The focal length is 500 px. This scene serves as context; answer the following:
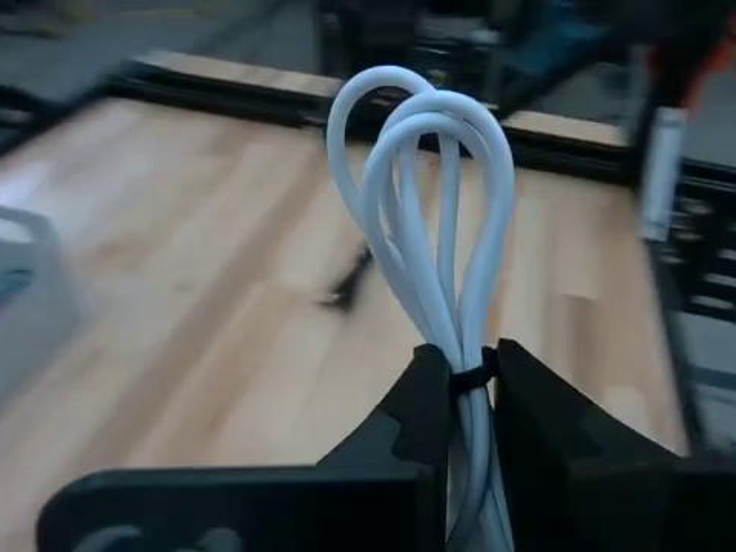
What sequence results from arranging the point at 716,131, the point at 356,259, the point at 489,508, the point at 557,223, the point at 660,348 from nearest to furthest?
the point at 489,508 < the point at 660,348 < the point at 356,259 < the point at 557,223 < the point at 716,131

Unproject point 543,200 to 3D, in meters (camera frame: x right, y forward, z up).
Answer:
(0.212, 0.581, 0.092)

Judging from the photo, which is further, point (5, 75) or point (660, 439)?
point (5, 75)

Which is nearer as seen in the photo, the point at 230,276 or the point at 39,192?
the point at 230,276

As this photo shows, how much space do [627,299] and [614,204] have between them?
0.17 m

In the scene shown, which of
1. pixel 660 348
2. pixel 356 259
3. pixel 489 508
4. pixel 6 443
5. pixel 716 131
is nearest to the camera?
pixel 489 508

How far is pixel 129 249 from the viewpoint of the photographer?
49.2 cm

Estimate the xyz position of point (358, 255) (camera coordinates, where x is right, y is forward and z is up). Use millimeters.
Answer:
(-8, 494, 20)

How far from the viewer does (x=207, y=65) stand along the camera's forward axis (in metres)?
0.83

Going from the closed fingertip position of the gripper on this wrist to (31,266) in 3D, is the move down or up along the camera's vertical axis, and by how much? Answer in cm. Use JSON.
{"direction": "up", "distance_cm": 2.8}

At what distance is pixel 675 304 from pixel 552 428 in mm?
470

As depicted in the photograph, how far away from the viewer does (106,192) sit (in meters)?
0.56

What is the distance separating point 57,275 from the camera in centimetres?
38.9

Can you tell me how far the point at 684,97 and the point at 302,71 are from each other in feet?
9.28

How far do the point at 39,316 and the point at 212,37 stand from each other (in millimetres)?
3530

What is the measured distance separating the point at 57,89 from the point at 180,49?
2.654 ft

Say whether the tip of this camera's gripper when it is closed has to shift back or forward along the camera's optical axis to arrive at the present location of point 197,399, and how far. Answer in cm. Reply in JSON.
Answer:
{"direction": "forward", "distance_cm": 26.1}

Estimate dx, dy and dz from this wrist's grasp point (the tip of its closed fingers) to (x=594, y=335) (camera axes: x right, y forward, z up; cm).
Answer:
(17.8, 31.1, -3.2)

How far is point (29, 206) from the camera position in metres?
0.54

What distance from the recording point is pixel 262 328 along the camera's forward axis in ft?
1.38

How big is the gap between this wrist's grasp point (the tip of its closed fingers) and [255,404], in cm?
28.6

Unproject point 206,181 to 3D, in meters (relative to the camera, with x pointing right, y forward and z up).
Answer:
(-0.181, 0.585, 0.107)

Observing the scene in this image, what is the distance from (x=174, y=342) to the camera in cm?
40.8

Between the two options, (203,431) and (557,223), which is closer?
(203,431)

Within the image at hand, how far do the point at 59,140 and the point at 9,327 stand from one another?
1.227 feet

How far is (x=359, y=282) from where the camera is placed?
45.7 cm

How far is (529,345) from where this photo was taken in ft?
1.34
